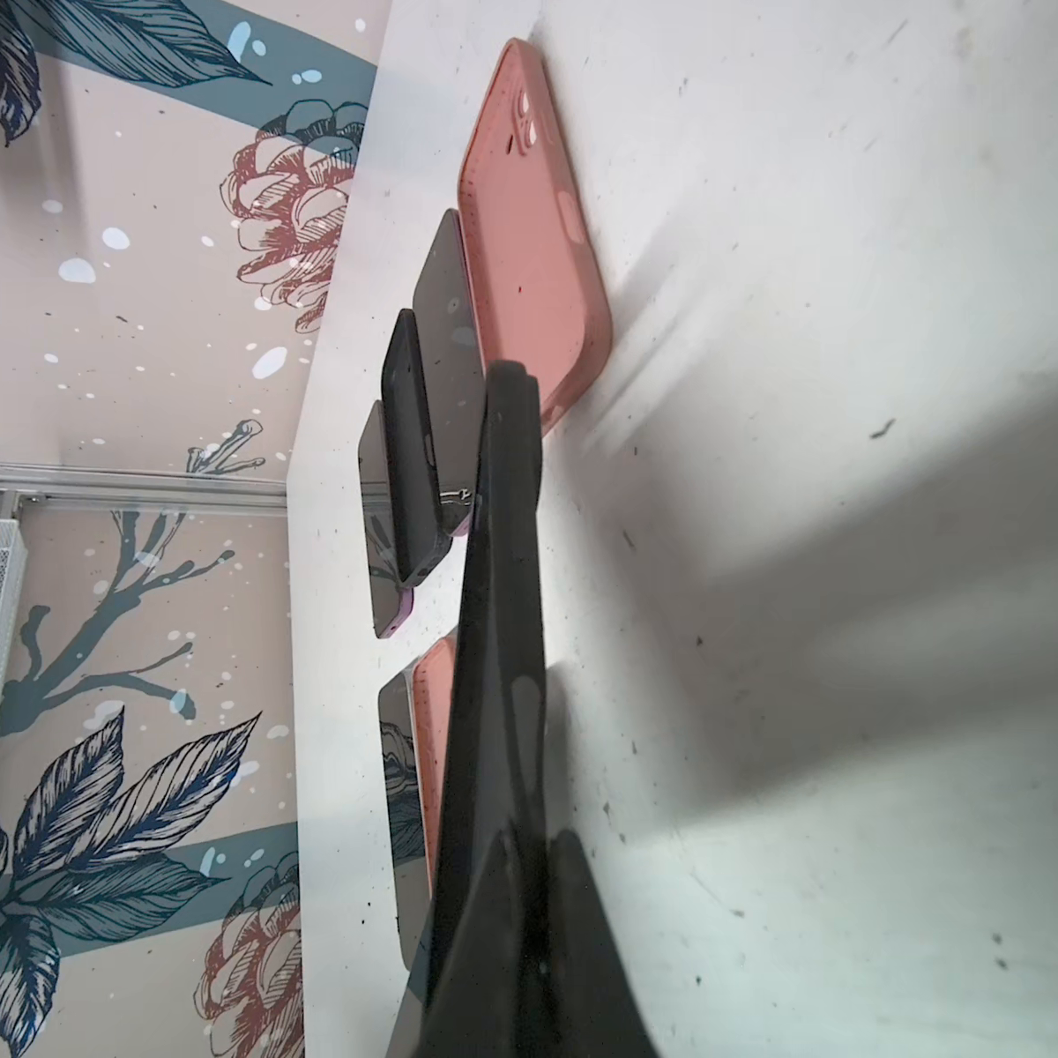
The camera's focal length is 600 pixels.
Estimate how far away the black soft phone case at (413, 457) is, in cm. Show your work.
Actual size ≈ 15.5 cm
Edge pixels: (400, 312), (425, 576)
Size in the image = √((425 - 400)² + (576 - 312)²) = 265 px
Distance from the camera = focal length × actual size / size in the image = 600 × 15.5 / 265 = 35.1 cm
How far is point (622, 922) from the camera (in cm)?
18.0
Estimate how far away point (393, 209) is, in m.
0.43
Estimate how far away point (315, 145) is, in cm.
54.8
